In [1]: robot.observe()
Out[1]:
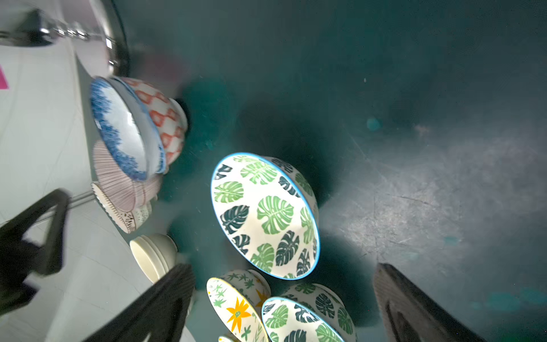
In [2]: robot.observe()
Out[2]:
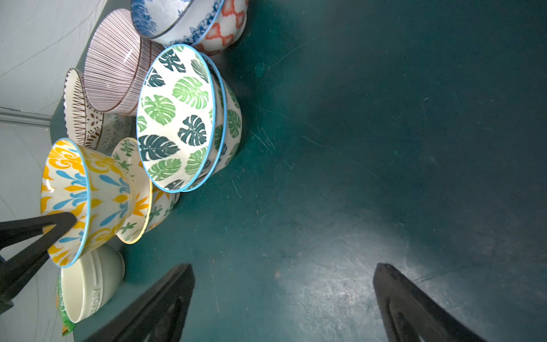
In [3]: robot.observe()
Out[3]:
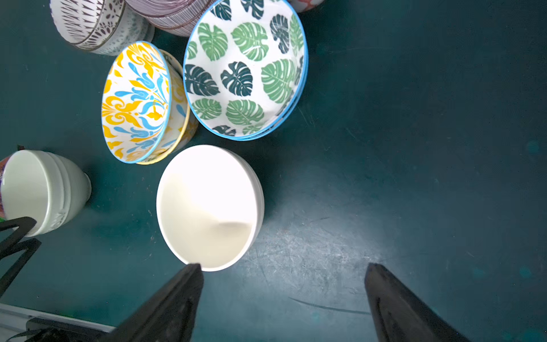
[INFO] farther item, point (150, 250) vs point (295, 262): point (150, 250)
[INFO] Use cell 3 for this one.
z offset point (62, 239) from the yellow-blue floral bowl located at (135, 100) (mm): 86
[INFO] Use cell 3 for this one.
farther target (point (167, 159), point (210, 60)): point (167, 159)
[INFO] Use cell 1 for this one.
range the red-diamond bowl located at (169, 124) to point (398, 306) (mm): 264
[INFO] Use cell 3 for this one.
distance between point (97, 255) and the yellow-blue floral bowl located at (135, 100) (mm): 254
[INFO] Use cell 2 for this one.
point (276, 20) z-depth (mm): 205
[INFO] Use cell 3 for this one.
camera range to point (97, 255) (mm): 317
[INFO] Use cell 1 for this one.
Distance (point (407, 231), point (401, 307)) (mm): 112
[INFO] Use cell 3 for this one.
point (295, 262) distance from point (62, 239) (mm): 418
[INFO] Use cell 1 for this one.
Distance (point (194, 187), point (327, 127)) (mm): 255
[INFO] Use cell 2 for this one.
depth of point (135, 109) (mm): 237
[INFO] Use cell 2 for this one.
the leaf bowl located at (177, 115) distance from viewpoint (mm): 231
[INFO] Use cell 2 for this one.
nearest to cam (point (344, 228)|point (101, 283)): point (344, 228)
